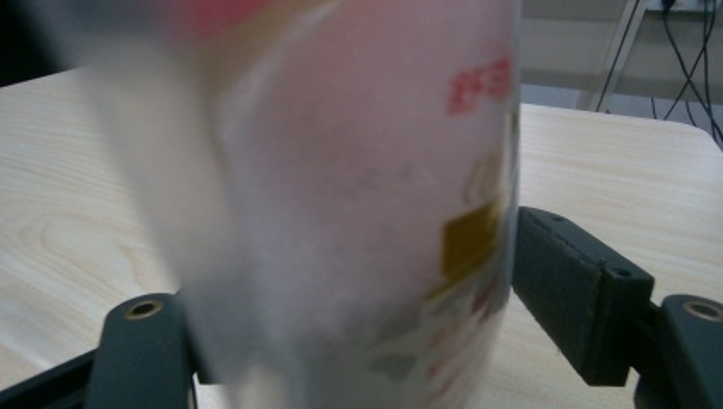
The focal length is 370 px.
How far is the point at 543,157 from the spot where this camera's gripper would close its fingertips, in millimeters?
250

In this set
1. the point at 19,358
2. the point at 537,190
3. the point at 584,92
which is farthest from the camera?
the point at 584,92

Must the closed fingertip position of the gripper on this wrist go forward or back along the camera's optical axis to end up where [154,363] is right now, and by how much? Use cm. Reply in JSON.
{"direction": "back", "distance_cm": 6.1}

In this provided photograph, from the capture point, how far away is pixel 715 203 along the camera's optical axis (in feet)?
0.84

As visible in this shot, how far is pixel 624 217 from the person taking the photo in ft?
0.80

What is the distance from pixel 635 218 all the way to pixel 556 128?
14.0 cm

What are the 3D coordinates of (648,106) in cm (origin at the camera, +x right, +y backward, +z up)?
(93.4, -119.2, 31.7)

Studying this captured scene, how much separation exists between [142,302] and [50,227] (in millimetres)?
247

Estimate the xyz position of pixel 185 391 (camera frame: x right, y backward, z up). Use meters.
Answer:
(-0.023, -0.048, -0.024)

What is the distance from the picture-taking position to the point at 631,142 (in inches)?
13.05

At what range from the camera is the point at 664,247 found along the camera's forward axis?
0.22m

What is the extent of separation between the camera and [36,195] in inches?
10.91

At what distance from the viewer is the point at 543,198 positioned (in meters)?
0.26

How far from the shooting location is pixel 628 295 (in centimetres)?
6.6

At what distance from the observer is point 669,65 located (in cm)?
109.7

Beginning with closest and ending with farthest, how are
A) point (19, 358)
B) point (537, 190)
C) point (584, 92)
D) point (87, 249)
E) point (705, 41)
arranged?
point (19, 358)
point (87, 249)
point (537, 190)
point (705, 41)
point (584, 92)

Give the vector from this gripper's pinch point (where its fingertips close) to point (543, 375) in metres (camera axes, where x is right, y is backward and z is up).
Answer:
(0.069, -0.045, -0.067)

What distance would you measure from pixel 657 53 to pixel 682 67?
0.265 feet

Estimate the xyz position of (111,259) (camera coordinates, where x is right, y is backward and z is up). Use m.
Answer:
(-0.148, -0.218, -0.033)

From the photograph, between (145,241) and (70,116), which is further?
(70,116)

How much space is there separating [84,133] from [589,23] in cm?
132.6

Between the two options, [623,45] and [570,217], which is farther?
[623,45]

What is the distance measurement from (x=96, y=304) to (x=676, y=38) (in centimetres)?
144.7

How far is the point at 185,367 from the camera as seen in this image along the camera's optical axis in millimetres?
52

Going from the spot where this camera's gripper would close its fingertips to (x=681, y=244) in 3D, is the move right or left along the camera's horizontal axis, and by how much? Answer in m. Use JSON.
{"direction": "right", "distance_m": 0.185}

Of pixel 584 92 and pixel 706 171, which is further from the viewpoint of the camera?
pixel 584 92

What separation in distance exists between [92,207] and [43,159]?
0.12 m
